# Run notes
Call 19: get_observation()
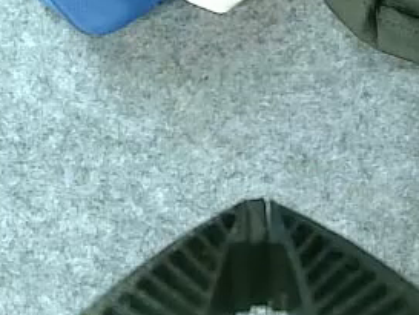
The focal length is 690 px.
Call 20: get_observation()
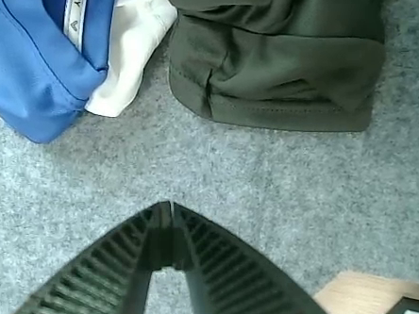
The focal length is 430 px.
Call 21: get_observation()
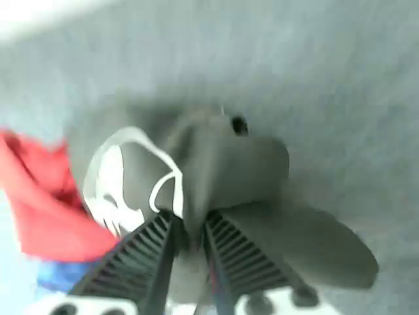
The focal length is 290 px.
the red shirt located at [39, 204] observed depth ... 24.9 centimetres
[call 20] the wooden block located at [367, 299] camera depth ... 24.9 centimetres
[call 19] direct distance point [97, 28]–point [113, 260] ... 9.7 centimetres
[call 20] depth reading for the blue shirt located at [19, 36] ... 21.7 centimetres
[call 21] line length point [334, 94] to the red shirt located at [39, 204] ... 29.0 centimetres
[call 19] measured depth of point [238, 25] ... 26.2 centimetres
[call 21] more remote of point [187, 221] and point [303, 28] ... point [303, 28]
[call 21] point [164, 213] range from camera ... 12.3 centimetres
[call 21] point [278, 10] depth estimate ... 32.4 centimetres
